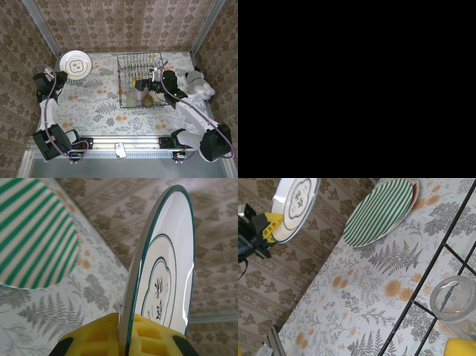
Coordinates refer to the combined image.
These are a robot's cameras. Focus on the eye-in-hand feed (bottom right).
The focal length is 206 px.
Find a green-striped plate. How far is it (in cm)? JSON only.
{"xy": [381, 211], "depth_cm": 60.4}
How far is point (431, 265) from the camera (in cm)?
25.5
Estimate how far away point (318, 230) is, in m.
0.79
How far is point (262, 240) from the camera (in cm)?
44.4
